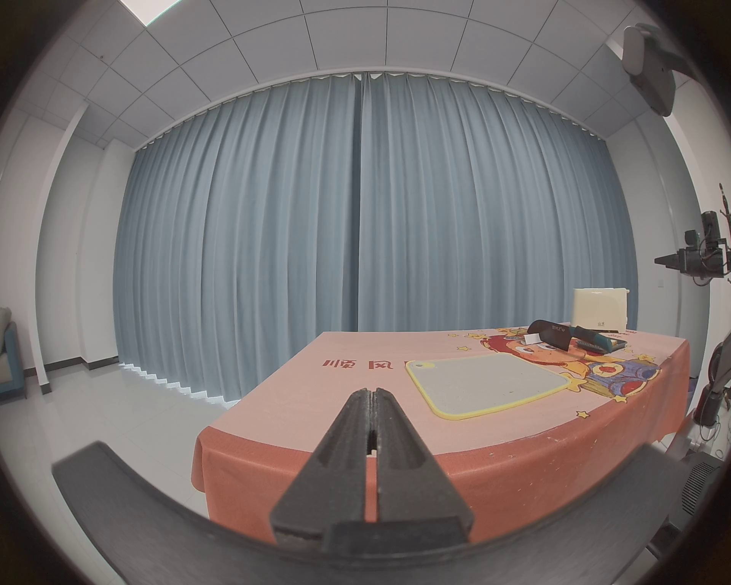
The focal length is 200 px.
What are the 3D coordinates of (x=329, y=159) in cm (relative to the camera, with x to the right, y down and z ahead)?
(-24.2, -91.4, 120.4)

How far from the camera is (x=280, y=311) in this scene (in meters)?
1.241

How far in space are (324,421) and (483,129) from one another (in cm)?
200.0

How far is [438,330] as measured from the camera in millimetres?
1187

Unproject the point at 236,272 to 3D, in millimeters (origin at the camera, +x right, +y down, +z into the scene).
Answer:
(-891, -138, 1231)

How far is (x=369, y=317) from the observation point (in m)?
1.181

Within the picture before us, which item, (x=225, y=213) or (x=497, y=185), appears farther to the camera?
(x=225, y=213)

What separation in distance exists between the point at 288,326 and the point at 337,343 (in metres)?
0.783

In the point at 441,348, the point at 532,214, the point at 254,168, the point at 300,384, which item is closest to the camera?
the point at 300,384

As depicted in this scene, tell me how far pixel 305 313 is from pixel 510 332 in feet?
3.553

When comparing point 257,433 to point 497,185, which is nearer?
point 257,433

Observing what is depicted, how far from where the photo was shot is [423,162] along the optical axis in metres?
1.174

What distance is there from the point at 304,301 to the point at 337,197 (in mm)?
701

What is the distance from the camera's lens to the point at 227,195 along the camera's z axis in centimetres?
124.5

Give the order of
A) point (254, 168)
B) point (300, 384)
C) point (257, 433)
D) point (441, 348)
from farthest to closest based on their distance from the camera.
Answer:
point (254, 168)
point (441, 348)
point (300, 384)
point (257, 433)

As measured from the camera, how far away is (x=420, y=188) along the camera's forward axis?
117.6cm

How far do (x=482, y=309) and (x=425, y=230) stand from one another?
0.619m

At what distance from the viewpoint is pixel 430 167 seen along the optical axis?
1.180 m

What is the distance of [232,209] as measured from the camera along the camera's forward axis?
4.104 ft

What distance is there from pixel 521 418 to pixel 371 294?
103.8cm

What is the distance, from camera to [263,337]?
1238mm

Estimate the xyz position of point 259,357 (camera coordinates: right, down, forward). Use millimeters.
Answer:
(-724, 452, 1229)
